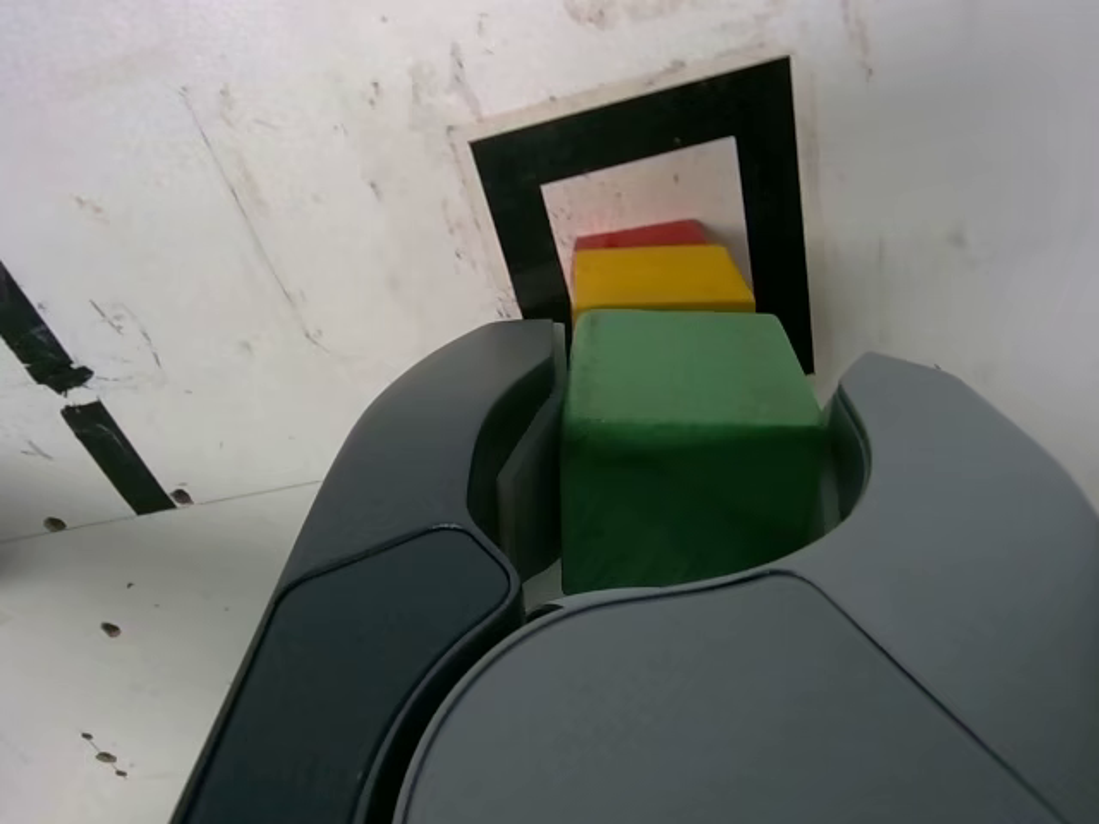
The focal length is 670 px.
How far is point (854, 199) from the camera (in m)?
0.211
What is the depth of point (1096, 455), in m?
0.254
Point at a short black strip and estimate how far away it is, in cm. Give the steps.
Position in the image: (90, 421)
Edges: (78, 405), (157, 510)
Apparent size = sqrt((157 - 78)^2 + (510 - 405)^2) = 131 px
Actual size ≈ 5.5 cm
Depth = focal length * actual size / apparent size = 670 * 5.5 / 131 = 28.1 cm
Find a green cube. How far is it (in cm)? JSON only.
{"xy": [692, 428], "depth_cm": 9.9}
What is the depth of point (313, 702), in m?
0.061
